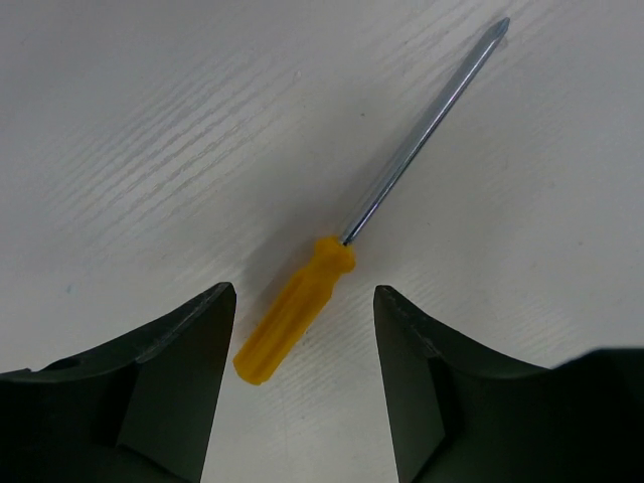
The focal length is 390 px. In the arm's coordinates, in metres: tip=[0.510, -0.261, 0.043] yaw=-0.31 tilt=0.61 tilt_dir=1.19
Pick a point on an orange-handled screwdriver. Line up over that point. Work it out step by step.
Orange-handled screwdriver: at (292, 321)
Going straight down, the gripper lands at: (303, 291)
Offset right in the image ≈ -0.005 m
Offset up in the image ≈ -0.012 m
Image right, in the arm's axes = (cos(yaw), sin(yaw)) = (cos(-0.31), sin(-0.31)) = (0.952, -0.305)
Image up, in the arm's axes = (-sin(yaw), cos(yaw)) = (0.305, 0.952)
Move = offset right * image right + offset up * image up = -0.005 * (0.952, -0.305) + (-0.012) * (0.305, 0.952) = (-0.008, -0.010) m
Goal = tip + move = (0.510, -0.261) + (-0.008, -0.010) = (0.502, -0.271) m
Length of the move = sqrt((-0.008)^2 + (-0.010)^2) = 0.013 m
Already lined up (within 0.02 m)? 0.013 < 0.02, so yes
